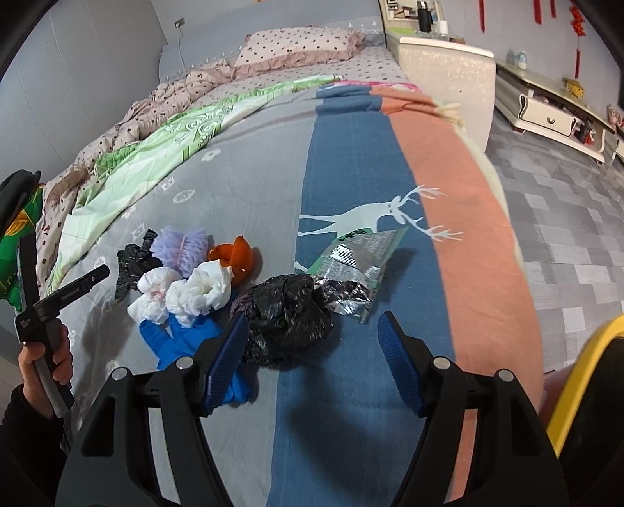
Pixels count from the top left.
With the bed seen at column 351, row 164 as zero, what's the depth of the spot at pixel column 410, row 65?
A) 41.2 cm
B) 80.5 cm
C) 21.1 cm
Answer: A) 41.2 cm
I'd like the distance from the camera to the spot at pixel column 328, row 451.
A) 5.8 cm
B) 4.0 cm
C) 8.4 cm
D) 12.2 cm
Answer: D) 12.2 cm
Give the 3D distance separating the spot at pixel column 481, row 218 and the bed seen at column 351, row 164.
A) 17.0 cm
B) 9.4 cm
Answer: A) 17.0 cm
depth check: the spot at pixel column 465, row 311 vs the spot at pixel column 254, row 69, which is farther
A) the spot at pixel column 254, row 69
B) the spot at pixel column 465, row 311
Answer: A) the spot at pixel column 254, row 69
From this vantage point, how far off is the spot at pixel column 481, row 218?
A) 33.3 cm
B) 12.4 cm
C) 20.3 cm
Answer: C) 20.3 cm
